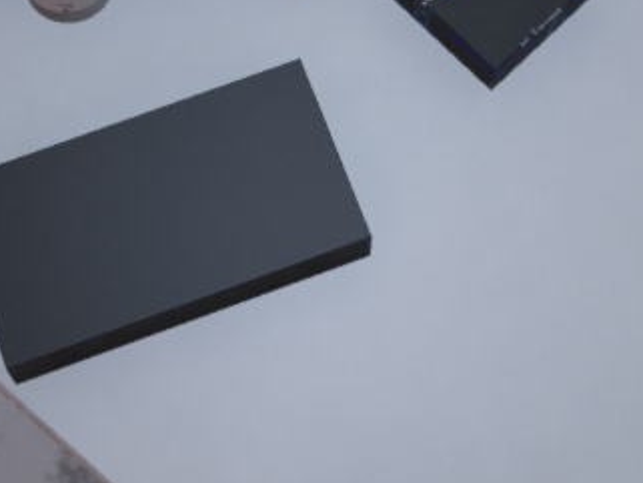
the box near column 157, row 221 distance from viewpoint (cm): 99.5
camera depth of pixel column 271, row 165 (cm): 100.3
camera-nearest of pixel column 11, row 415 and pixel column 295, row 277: pixel column 295, row 277
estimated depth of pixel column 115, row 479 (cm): 99.4
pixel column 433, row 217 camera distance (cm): 103.1
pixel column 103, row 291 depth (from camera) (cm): 98.5
